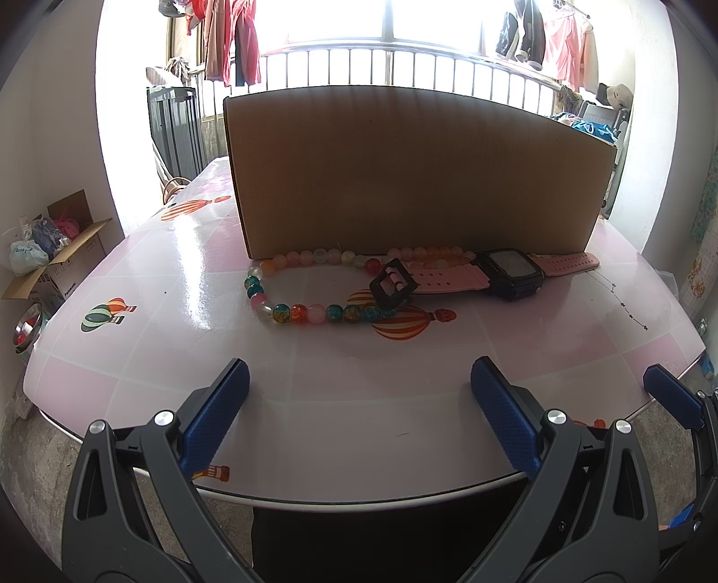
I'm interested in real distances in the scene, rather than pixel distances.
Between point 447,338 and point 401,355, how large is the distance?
33 mm

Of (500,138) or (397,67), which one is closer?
(500,138)

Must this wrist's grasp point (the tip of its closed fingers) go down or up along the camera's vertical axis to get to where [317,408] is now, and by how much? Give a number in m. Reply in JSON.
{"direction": "down", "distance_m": 0.024}

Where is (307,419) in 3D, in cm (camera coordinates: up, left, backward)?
(-6.3, 2.4, -12.0)

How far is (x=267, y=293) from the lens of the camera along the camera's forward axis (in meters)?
0.191

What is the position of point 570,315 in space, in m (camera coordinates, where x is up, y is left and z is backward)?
(-0.023, -0.172, -0.175)

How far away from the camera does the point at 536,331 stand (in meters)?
0.165

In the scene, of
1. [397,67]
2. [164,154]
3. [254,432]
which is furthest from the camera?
[397,67]

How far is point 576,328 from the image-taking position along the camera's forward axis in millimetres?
165

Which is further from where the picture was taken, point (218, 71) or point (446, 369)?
point (218, 71)

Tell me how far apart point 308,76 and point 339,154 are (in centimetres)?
195.9

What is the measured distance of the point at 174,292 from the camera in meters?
0.190

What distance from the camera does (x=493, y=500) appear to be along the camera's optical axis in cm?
8.3

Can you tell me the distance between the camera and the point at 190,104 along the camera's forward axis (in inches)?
40.66

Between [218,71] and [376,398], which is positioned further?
[218,71]

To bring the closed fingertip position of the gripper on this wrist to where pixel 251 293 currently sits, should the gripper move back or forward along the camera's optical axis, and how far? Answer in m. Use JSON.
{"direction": "forward", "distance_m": 0.049}

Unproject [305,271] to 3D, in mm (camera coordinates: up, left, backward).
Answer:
(13, 40, -212)

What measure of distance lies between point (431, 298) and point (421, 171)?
0.294ft

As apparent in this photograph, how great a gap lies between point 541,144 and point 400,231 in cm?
13.8

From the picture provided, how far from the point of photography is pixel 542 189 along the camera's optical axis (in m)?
0.185

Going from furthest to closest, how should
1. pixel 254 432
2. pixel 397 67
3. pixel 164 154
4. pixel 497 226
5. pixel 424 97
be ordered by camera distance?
pixel 397 67
pixel 164 154
pixel 497 226
pixel 424 97
pixel 254 432

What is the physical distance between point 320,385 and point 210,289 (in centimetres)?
12.3

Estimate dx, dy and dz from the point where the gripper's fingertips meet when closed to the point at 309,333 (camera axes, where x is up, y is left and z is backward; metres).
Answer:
(0.007, 0.028, -0.033)

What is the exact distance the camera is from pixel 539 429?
0.231 ft

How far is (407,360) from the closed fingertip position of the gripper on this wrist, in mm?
34

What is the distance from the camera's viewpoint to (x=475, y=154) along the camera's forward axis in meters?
0.166

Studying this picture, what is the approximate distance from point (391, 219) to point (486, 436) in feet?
0.519
